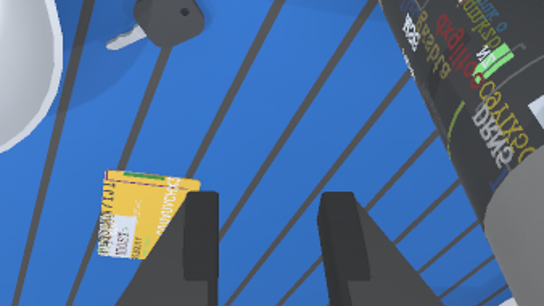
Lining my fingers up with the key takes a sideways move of 0.036 m left.
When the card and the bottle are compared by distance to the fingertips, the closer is the bottle.
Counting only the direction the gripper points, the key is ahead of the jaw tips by 0.118 m.
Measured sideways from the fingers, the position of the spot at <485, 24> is 0.059 m right.
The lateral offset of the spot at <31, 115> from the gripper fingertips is 0.087 m left.
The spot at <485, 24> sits 0.140 m from the camera.
